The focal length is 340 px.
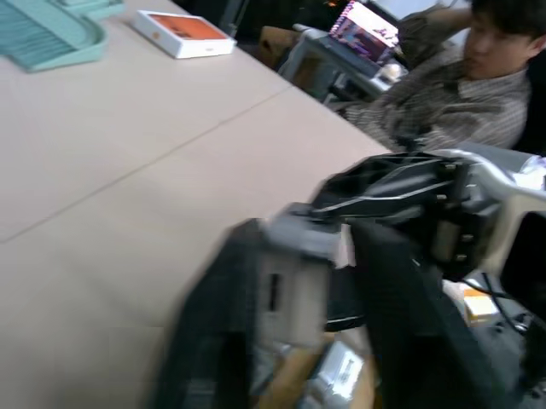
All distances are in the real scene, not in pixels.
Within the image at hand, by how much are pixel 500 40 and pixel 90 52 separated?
920mm

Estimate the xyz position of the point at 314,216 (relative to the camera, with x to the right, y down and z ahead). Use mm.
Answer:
(12, 3, 102)

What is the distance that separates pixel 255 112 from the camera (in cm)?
52.8

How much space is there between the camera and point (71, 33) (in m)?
0.392

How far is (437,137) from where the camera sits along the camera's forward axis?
2.758 ft

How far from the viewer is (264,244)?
0.095 m

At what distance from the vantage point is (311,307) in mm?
98

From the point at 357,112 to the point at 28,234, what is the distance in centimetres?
96.6

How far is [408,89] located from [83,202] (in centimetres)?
98.9

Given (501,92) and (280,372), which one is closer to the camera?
(280,372)

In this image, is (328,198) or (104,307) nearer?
(328,198)

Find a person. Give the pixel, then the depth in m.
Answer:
[478,77], 0.884 m

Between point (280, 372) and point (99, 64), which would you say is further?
point (99, 64)

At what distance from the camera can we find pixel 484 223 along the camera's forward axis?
13.5cm

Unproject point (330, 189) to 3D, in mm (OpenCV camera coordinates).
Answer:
(20, -6, 116)

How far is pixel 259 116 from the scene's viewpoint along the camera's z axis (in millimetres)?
524

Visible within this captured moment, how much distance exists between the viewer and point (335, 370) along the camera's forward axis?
0.659 ft

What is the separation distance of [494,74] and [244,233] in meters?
1.035
